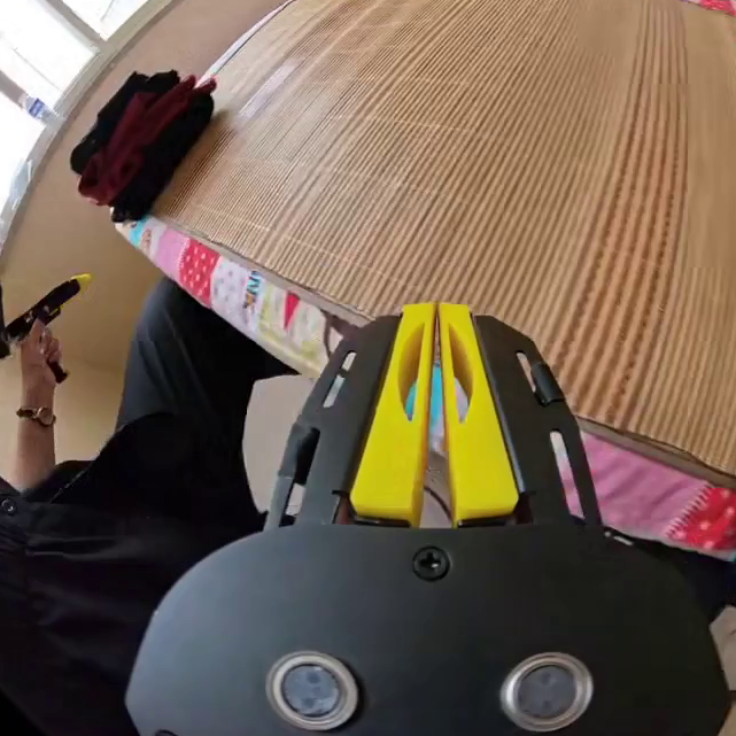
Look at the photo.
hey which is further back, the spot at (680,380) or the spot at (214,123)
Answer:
Of the spot at (680,380) and the spot at (214,123), the one farther from the camera is the spot at (214,123).
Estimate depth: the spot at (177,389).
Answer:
The spot at (177,389) appears at a camera distance of 0.593 m.
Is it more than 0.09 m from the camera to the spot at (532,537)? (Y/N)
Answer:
N
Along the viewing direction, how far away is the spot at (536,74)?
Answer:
Looking through the camera, the spot at (536,74) is about 0.316 m away.
